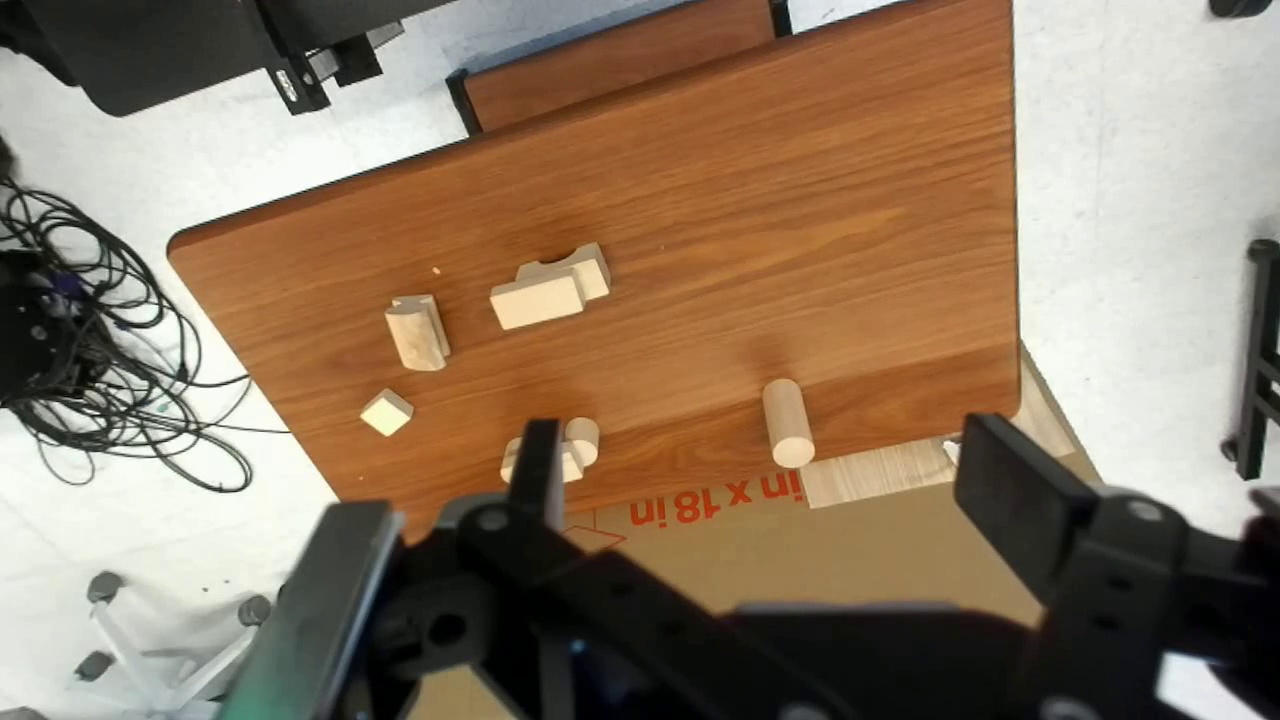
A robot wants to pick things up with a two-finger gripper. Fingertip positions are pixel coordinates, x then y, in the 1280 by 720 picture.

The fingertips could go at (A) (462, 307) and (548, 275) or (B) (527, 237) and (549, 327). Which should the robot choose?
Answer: B

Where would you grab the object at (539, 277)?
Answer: [[538, 236], [568, 321]]

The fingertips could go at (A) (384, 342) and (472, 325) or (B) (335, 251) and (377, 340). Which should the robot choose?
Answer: A

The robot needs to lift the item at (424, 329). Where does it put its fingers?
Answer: [[381, 335], [471, 315]]

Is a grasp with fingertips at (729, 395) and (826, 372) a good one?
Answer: No

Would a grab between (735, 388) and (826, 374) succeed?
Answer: No

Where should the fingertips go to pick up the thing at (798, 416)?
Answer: [[754, 426], [819, 417]]

